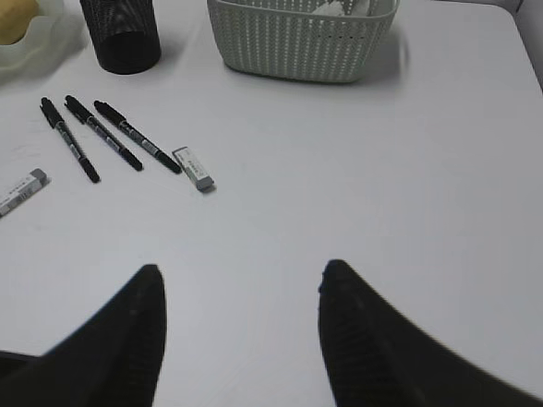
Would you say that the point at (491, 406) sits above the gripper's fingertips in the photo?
no
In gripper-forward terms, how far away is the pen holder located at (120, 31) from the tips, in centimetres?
41.2
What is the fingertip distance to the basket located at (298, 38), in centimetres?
38.9
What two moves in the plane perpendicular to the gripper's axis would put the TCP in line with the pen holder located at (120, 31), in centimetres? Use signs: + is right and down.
-12.2, -4.1
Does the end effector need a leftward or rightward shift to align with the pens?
left
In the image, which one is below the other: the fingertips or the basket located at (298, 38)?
the fingertips
